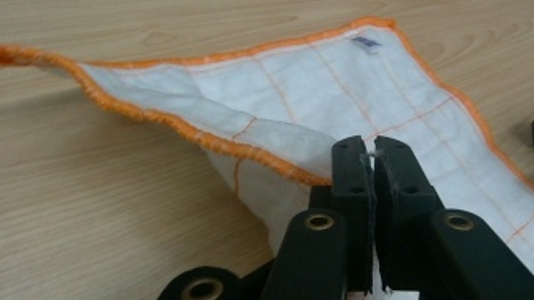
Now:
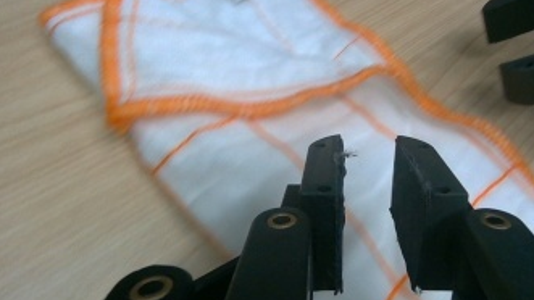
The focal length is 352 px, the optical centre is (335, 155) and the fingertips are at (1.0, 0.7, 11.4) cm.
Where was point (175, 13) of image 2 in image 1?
[327, 53]
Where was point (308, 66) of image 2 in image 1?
[418, 110]
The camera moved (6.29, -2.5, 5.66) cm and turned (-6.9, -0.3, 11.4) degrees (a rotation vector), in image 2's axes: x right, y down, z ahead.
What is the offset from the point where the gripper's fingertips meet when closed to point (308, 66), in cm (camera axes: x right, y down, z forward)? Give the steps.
Match in image 1: (418, 110)
Lens distortion: small
Corrected for the turn = (418, 110) rotated by (6.9, 0.3, -11.4) degrees = (407, 50)
Disparity in x = 407 - 308 = 99 px
Pixels from centre = 407 - 335 = 72 px
Depth = (focal length * move right - pixels from centre * move ahead) / disparity = (352 * 6.29 - 72 * 5.66) / 99 = (2214.08 - 407.52) / 99 = 1806.56 / 99 = 18.2 cm
Right of the camera = (x - centre x) * depth / focal length = (308 - 335) * 18.2 / 352 = -1.4 cm
Down from the camera = (y - centre y) * depth / focal length = (66 - 155) * 18.2 / 352 = -4.6 cm
From the fingertips = (right, down, depth) - fingertips = (-1.4, -4.6, 18.2) - (1.0, 0.7, 11.4) = (-2.4, -5.3, 6.8) cm
If I closed now, would that point be between the fingertips? no
